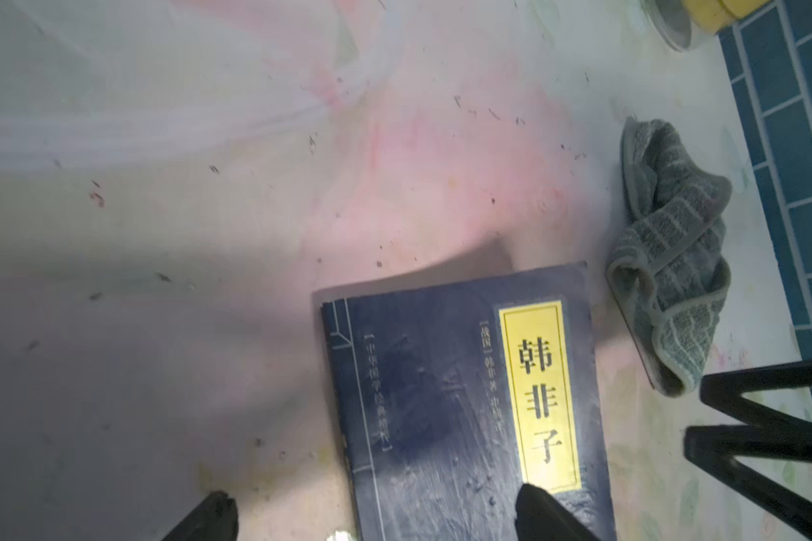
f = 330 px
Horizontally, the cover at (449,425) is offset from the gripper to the right.
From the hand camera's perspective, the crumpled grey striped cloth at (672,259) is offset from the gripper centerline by 0.3 inches up.
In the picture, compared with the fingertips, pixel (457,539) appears lower.
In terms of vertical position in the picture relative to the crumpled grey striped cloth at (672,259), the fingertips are further down.
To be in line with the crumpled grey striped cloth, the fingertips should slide 8.8 inches to the right.
